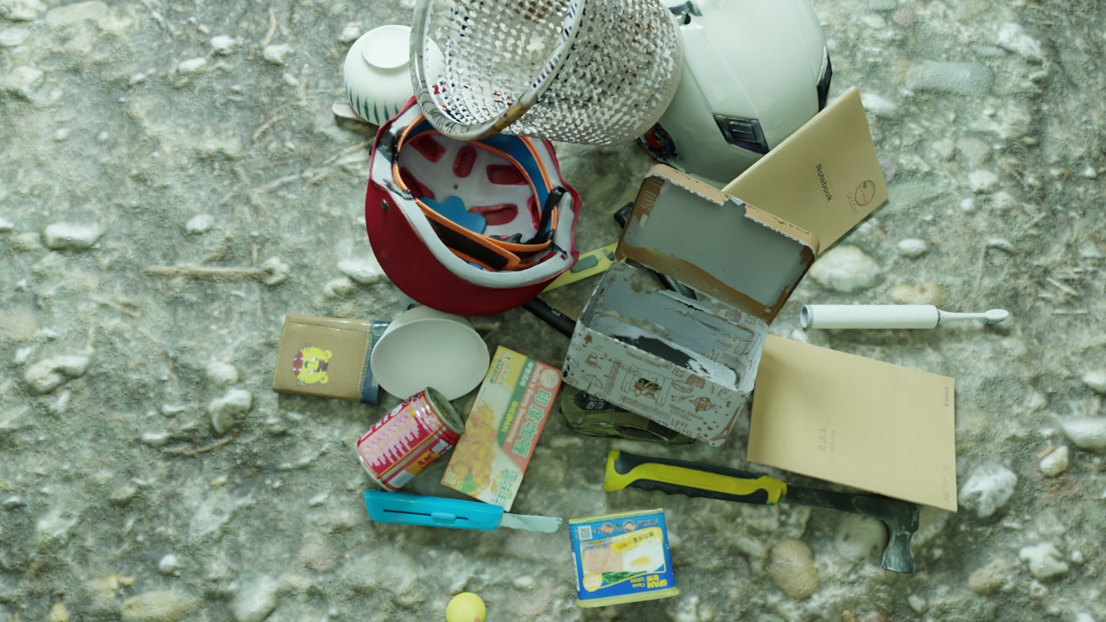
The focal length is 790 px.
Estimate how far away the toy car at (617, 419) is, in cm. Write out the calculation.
Edges: (562, 387), (693, 442)
Actual size across the view ≈ 14.9 cm
Size in the image = sqrt((693 - 562)^2 + (442 - 387)^2) = 142 px
Distance from the camera = focal length * actual size / size in the image = 790 * 14.9 / 142 = 82.9 cm
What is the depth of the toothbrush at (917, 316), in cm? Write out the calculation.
Edges: (799, 317), (1008, 317)
Actual size across the view ≈ 22.4 cm
Size in the image = 1008 - 799 = 209 px
Distance from the camera = focal length * actual size / size in the image = 790 * 22.4 / 209 = 84.7 cm
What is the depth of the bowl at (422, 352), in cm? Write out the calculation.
Edges: (371, 354), (489, 354)
Actual size across the view ≈ 12.2 cm
Size in the image = 489 - 371 = 118 px
Distance from the camera = focal length * actual size / size in the image = 790 * 12.2 / 118 = 81.7 cm
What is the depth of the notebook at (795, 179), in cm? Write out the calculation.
Edges: (726, 194), (858, 89)
Actual size across the view ≈ 17.8 cm
Size in the image = sqrt((858 - 726)^2 + (194 - 89)^2) = 169 px
Distance from the camera = focal length * actual size / size in the image = 790 * 17.8 / 169 = 83.2 cm
